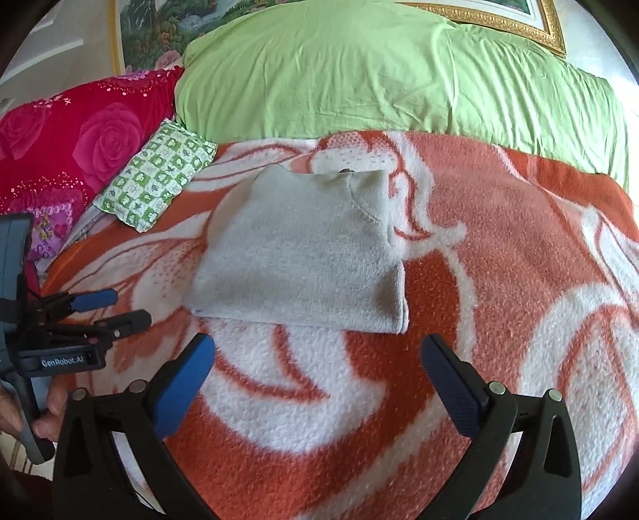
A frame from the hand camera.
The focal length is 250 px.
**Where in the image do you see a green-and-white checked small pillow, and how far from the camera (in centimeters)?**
[159, 171], 53.0 cm

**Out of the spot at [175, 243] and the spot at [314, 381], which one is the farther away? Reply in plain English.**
Ranking the spot at [175, 243] and the spot at [314, 381] by depth, the farther comes out as the spot at [175, 243].

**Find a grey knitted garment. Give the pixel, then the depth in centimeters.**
[303, 256], 24.6 cm

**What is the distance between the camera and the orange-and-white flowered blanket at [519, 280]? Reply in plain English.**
Looking through the camera, the orange-and-white flowered blanket at [519, 280] is about 21.5 cm away.

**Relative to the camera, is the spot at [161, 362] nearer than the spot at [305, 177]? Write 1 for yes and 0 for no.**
1

